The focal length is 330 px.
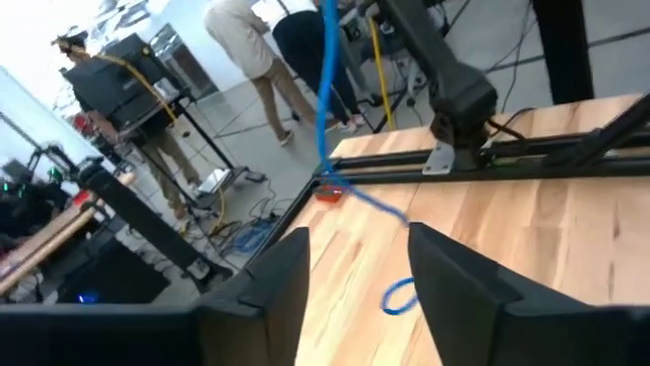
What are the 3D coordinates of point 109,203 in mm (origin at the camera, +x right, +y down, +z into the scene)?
(-1114, 91, 1663)

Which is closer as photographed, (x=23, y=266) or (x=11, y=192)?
(x=23, y=266)

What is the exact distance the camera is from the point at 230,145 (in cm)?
425.5

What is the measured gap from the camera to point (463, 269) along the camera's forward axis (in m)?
0.072

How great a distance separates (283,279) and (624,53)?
232.5cm

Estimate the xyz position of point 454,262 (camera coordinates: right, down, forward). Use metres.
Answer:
(0.029, 0.018, 0.075)

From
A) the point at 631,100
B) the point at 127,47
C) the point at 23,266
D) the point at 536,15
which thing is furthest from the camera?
the point at 127,47

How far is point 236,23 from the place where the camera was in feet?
8.276

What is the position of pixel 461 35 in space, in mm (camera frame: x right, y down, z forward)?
(1216, -1368, 2965)

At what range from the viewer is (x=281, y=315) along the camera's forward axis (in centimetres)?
7.2

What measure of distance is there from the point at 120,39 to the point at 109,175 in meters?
1.338

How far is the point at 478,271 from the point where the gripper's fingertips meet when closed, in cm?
4.5

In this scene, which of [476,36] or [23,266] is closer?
[23,266]

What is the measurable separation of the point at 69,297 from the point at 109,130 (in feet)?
3.963

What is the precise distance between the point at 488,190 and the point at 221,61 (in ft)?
15.272

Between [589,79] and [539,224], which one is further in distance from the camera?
[589,79]

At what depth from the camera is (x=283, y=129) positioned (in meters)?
3.334

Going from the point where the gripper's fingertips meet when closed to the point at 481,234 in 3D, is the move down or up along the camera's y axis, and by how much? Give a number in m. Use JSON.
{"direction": "down", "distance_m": 0.047}

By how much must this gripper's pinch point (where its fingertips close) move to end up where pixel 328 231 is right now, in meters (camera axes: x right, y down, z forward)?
(-0.008, 0.068, 0.524)

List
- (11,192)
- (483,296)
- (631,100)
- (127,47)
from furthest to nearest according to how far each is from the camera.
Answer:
(127,47)
(11,192)
(631,100)
(483,296)

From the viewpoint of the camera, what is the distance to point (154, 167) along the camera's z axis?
9.245ft

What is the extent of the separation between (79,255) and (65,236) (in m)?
0.382

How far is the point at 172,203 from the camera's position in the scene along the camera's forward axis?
3.015m

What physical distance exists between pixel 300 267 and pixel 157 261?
9.611 feet

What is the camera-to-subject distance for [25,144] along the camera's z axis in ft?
8.208

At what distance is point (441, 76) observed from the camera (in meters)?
0.454

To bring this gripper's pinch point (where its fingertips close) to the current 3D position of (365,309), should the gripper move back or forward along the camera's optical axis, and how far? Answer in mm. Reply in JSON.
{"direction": "forward", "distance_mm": 348}
